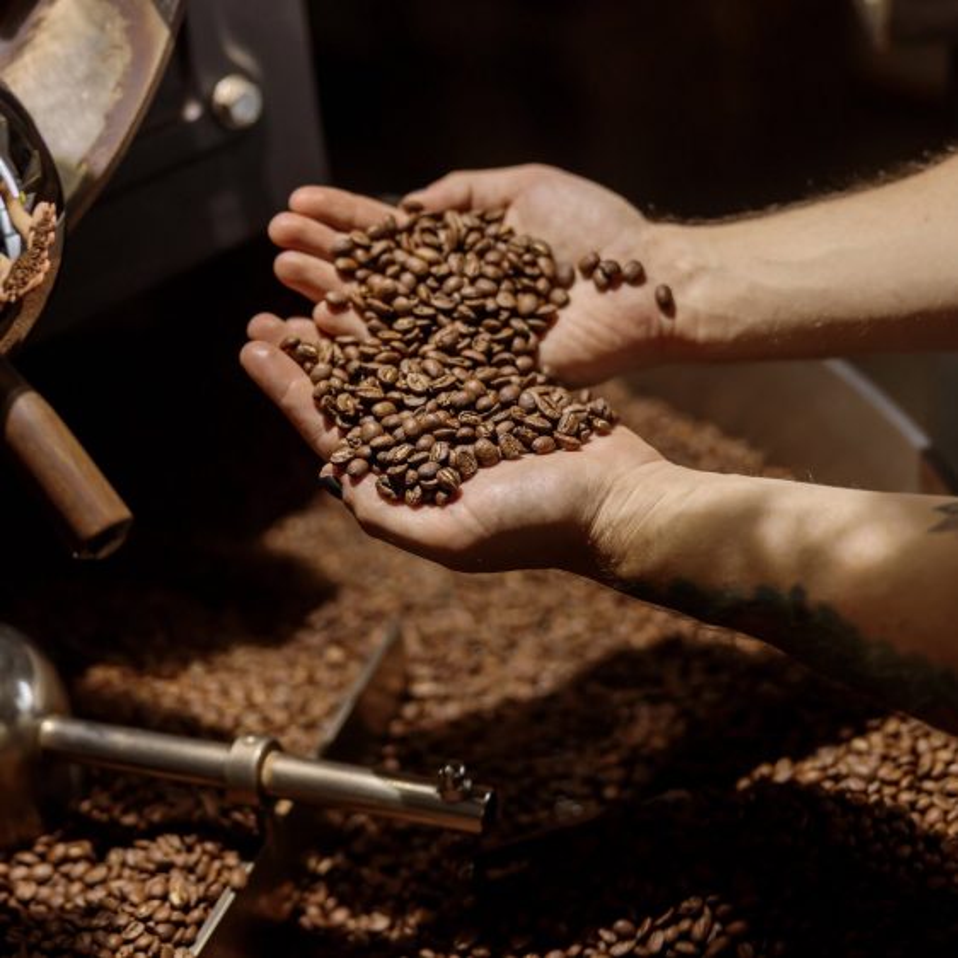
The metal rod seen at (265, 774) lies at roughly 95.1 cm from the camera.
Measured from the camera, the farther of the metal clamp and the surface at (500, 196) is the surface at (500, 196).
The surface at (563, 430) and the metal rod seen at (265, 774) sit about 21.0 cm from each other.
